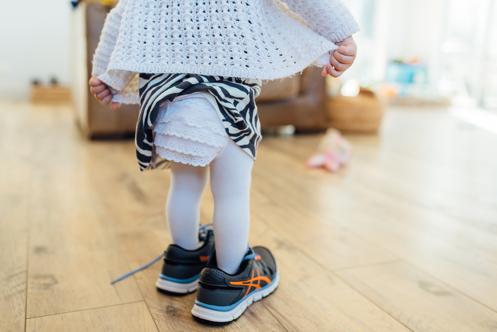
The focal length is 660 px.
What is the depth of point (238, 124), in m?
1.45
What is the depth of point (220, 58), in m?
1.42
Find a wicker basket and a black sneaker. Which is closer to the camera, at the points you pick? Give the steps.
Wicker basket: pixel (355, 112), depth: about 375.3 cm
Black sneaker: pixel (235, 286), depth: about 151.2 cm
Comparison: 151.2 < 375.3
Closer to the camera: black sneaker
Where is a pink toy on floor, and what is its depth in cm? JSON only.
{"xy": [331, 152], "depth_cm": 280.3}
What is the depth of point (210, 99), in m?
1.44
